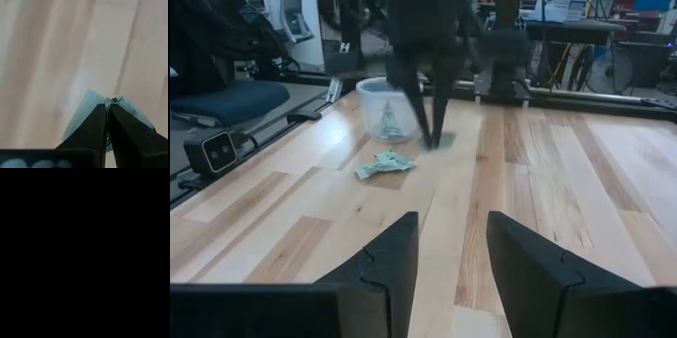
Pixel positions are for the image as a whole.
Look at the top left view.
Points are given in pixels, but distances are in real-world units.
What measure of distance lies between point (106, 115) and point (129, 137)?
24 millimetres

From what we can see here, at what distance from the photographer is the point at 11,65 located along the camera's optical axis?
8.31 inches

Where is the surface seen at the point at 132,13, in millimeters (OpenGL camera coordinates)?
(50, 73, -190)

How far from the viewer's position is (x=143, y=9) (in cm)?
18.9

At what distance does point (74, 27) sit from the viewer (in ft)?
0.66

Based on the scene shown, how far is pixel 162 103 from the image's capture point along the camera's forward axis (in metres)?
0.18

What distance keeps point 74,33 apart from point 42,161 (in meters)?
0.18

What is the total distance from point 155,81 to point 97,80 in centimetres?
5.8

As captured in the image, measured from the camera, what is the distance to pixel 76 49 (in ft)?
0.65

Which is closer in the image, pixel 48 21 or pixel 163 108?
pixel 163 108

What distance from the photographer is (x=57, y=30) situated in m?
0.20

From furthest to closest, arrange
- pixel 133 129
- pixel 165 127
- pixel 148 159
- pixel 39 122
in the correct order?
1. pixel 39 122
2. pixel 165 127
3. pixel 133 129
4. pixel 148 159

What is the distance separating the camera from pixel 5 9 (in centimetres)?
21.4

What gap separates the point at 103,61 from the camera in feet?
0.64

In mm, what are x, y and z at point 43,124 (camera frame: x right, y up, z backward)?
(-43, -43, -203)

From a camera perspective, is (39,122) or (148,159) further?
(39,122)

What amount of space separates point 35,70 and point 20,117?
5.4 centimetres

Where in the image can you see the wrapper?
(113, 100)
